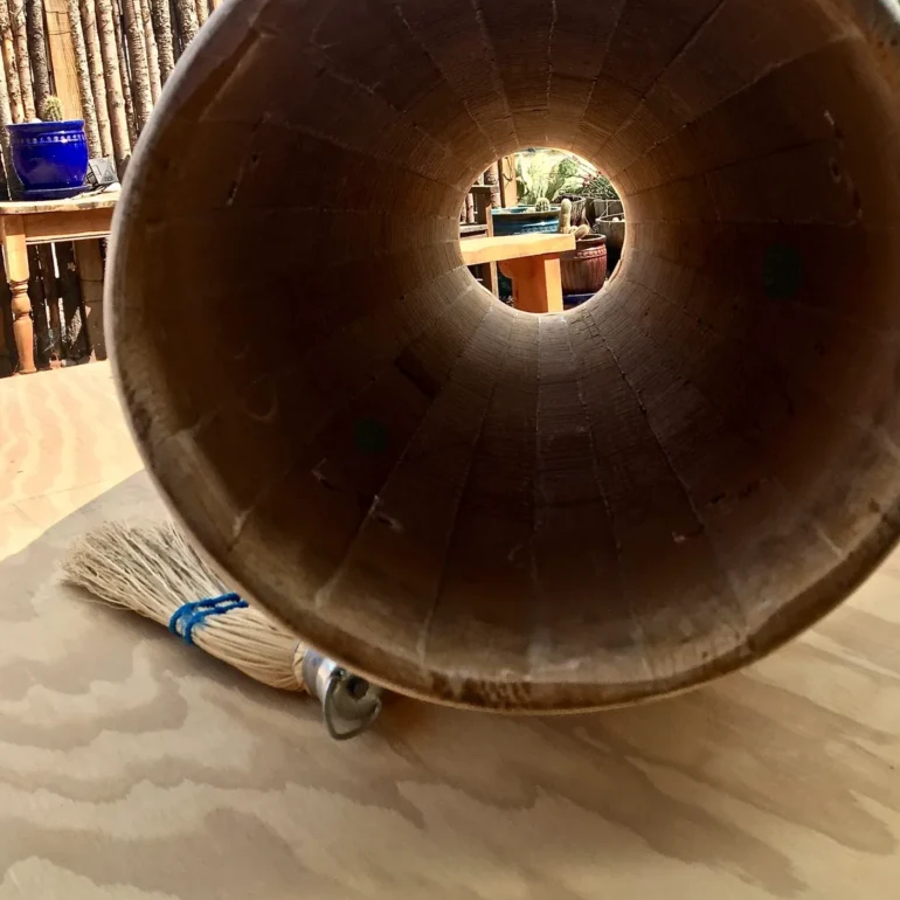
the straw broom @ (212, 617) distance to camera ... 0.623 m
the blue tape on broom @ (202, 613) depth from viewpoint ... 0.627 m
